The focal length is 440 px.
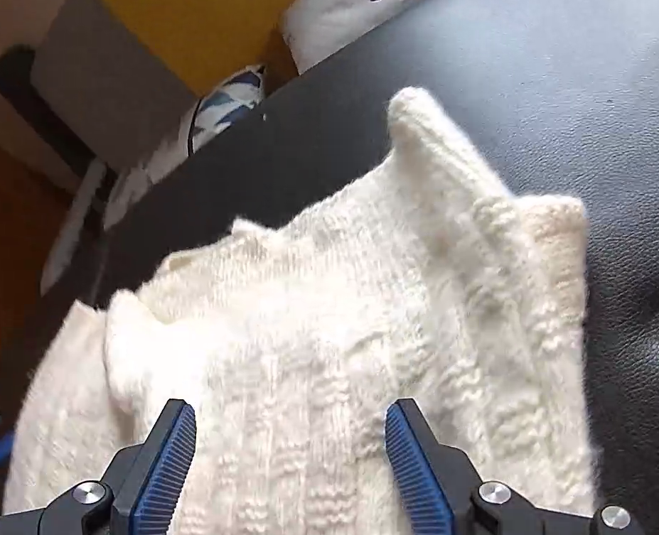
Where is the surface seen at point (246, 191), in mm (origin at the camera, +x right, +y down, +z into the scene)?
(-69, -64, 359)

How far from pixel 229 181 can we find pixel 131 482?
0.341 metres

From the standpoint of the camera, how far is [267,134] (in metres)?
0.389

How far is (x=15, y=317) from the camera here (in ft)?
3.922

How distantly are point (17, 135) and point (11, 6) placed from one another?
21.47 inches

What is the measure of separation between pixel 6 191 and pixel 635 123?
1.793m

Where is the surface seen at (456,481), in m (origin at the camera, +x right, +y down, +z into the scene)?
(0.029, 0.046, 0.084)

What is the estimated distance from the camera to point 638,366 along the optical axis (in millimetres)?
124

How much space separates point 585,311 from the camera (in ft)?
0.484

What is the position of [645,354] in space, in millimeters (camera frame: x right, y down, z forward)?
(115, 29, 125)

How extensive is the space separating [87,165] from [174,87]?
0.454 meters

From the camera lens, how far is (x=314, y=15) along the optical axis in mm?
671

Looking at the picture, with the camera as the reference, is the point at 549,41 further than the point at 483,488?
Yes

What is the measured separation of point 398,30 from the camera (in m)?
0.341

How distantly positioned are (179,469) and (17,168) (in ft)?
5.910

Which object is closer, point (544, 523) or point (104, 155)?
point (544, 523)

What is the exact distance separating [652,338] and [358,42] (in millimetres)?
354

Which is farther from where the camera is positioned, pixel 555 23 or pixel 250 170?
pixel 250 170

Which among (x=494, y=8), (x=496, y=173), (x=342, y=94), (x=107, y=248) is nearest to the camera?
(x=496, y=173)

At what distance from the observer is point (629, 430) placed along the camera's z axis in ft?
0.379

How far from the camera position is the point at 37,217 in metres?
1.394

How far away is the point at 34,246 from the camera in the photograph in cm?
134.7

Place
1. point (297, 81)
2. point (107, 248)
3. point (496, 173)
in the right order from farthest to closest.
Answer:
1. point (107, 248)
2. point (297, 81)
3. point (496, 173)
